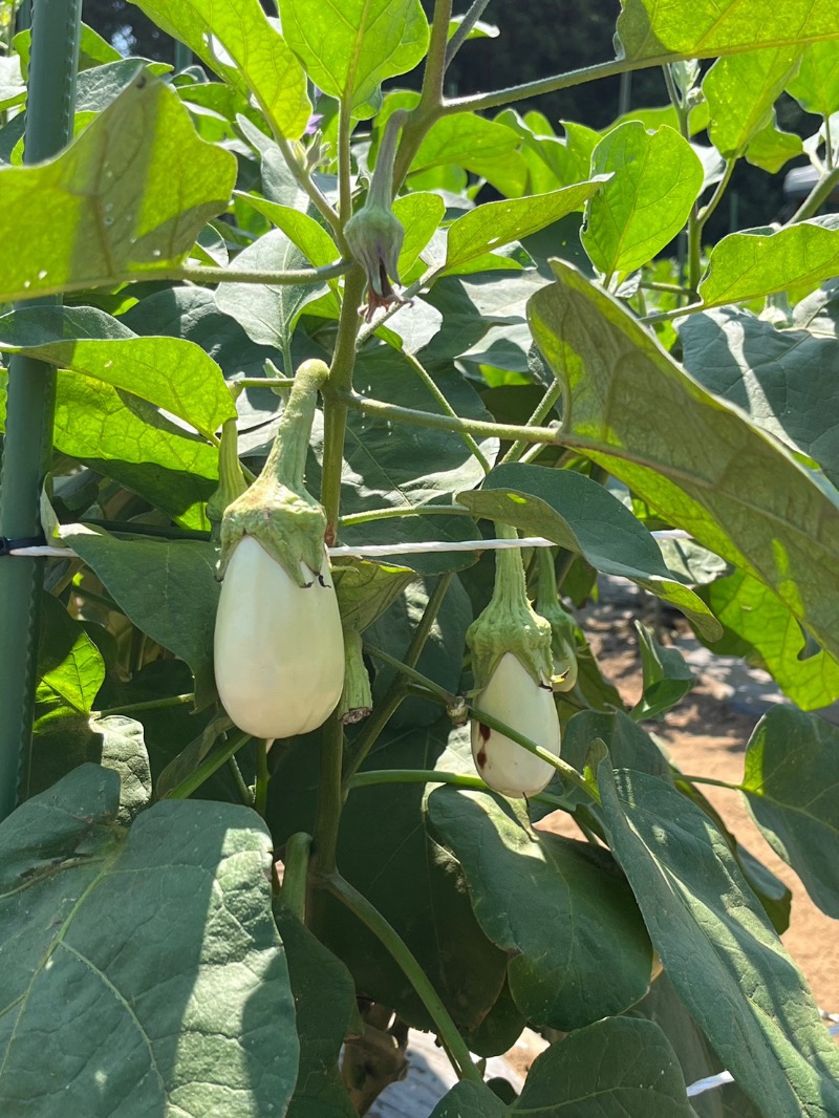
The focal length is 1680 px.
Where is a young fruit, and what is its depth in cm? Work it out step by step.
Pixel: (512, 682)
Endpoints: (504, 525), (518, 794)
Size in pixels = √((518 - 504)² + (794 - 525)²) = 269 px
Actual size ≈ 18.5 cm
Distance = focal length · actual size / size in pixels = 1680 · 18.5 / 269 = 115.5 cm
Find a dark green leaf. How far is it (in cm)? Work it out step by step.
Pixel: (583, 528)
Endpoints: (489, 474), (717, 624)
Size in pixels = √((717 - 489)² + (624 - 474)²) = 273 px
Actual size ≈ 15.9 cm
Distance = focal length · actual size / size in pixels = 1680 · 15.9 / 273 = 97.8 cm
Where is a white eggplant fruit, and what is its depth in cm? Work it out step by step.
Pixel: (277, 645)
Endpoints: (256, 540), (287, 737)
Size in pixels = √((287 - 256)² + (737 - 540)²) = 199 px
Actual size ≈ 11.1 cm
Distance = focal length · actual size / size in pixels = 1680 · 11.1 / 199 = 93.7 cm
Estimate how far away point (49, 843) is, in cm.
97.5
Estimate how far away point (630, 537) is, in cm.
98.3
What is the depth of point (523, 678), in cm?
116.0
